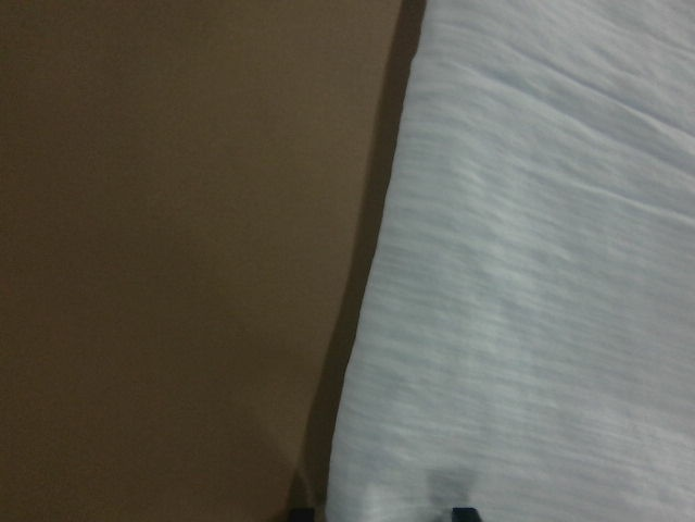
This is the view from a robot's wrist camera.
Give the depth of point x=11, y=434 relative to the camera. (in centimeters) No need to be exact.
13 cm.
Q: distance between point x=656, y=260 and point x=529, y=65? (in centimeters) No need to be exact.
7 cm.
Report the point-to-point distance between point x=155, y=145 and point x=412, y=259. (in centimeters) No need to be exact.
8 cm.
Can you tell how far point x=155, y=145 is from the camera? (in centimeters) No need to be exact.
14 cm.
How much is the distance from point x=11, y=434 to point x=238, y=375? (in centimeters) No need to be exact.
6 cm.
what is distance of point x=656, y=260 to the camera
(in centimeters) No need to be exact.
16 cm.
